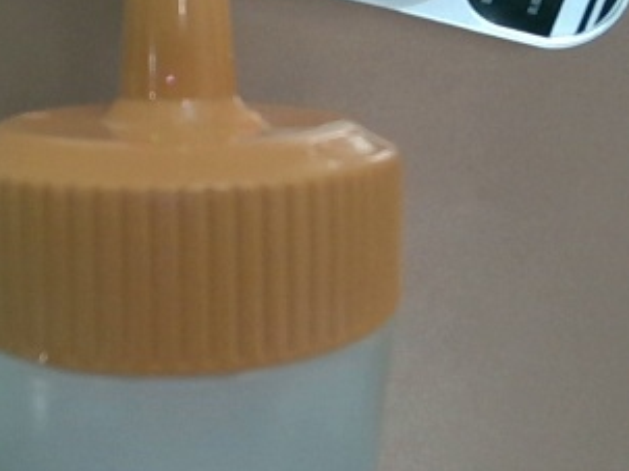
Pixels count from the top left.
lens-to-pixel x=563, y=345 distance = 33.1 centimeters
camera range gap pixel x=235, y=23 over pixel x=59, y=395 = 18.6 centimeters
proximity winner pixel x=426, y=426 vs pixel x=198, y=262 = pixel x=198, y=262
